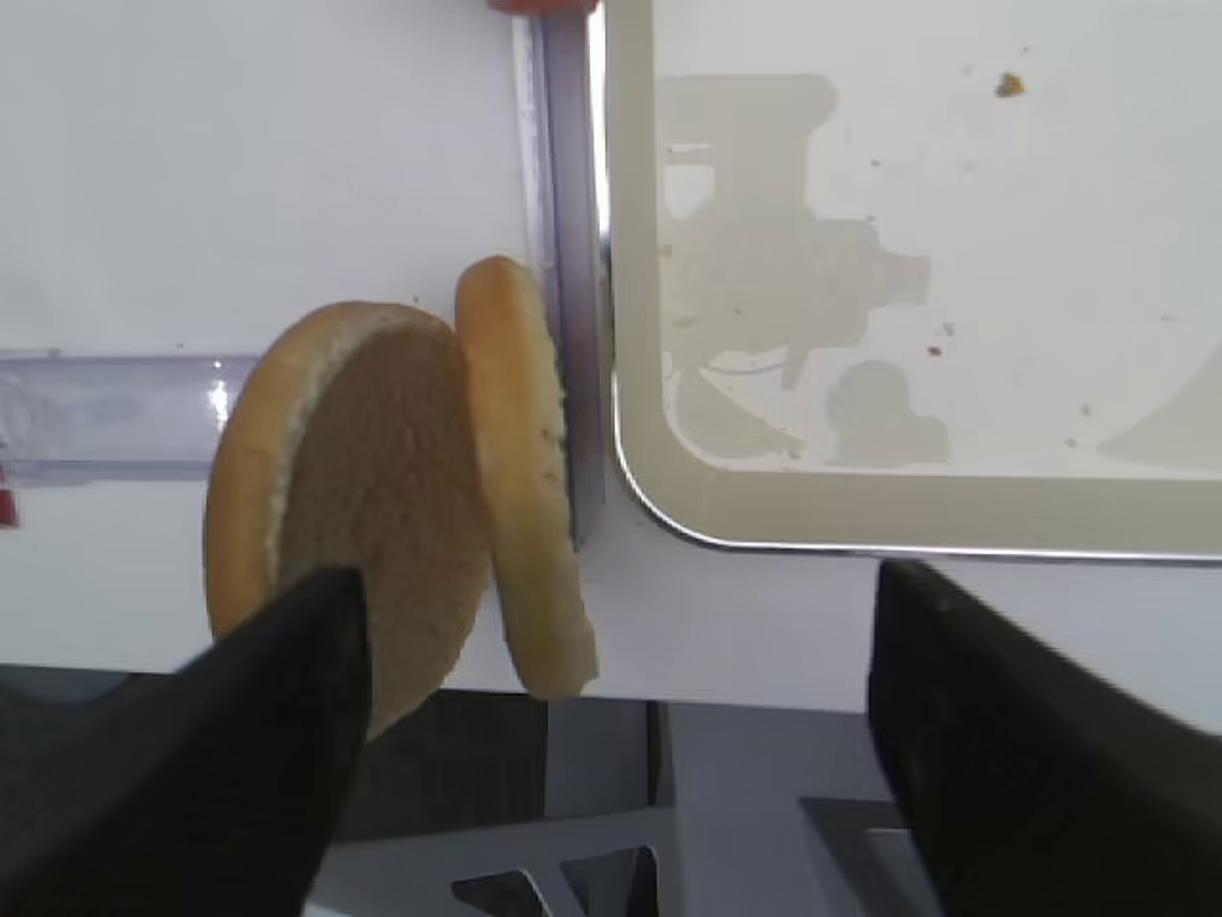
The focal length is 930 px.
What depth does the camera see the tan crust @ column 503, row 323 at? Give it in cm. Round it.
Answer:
17 centimetres
